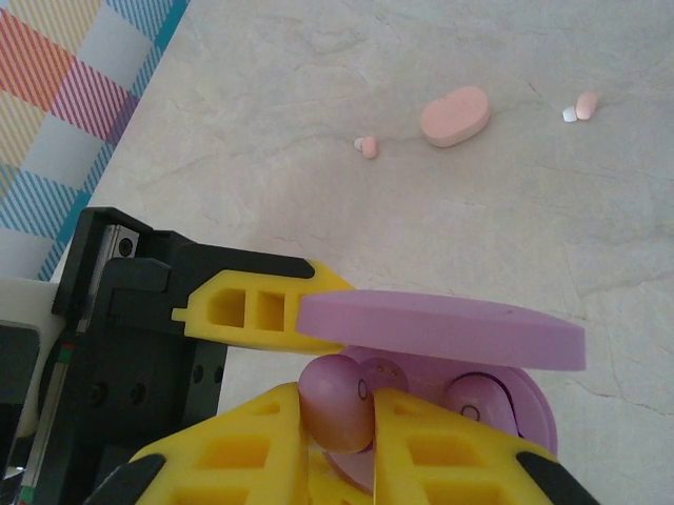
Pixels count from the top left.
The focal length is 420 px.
Would the closed pink case located at (x=455, y=116) have to move rightward in the picture to reach its centre? no
Right or left: which direction should I push the closed pink case located at (x=455, y=116) to close its gap with the photo's centre line? left
